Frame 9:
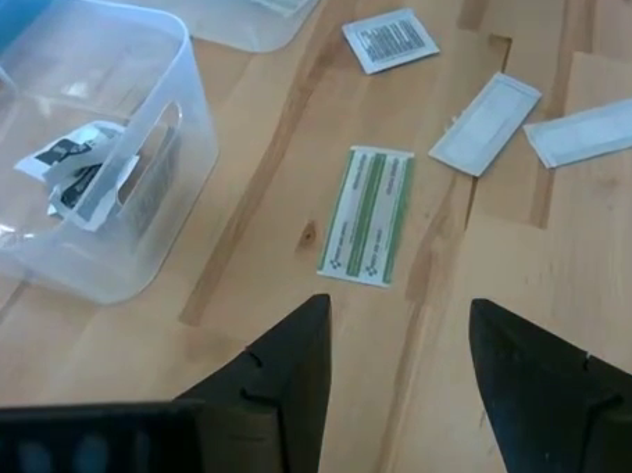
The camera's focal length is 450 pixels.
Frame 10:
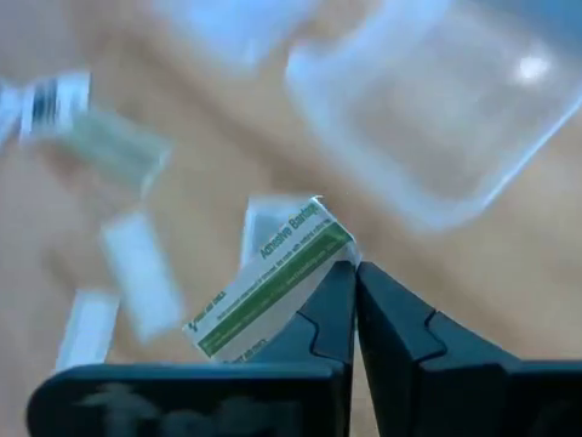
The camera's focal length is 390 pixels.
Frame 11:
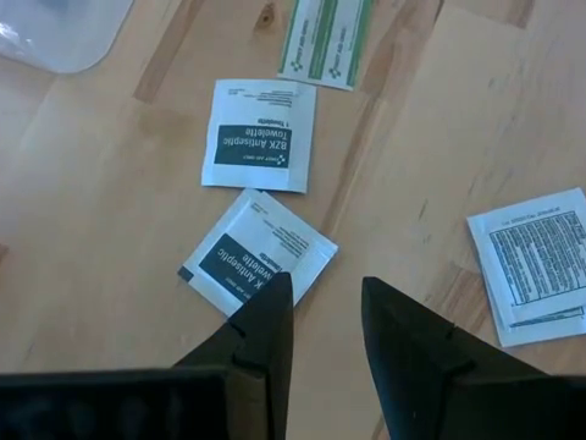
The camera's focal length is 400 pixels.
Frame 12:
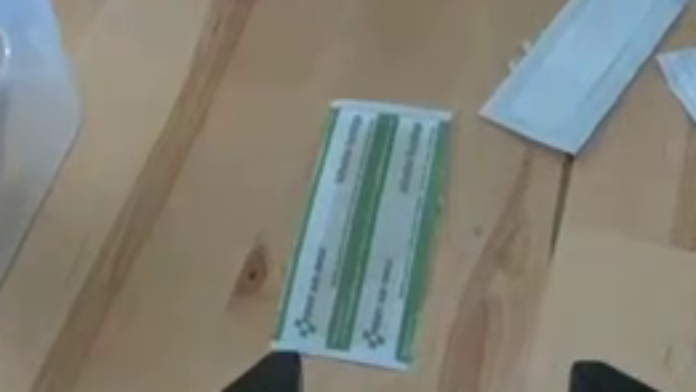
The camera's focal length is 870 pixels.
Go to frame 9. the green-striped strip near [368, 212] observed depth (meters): 0.26
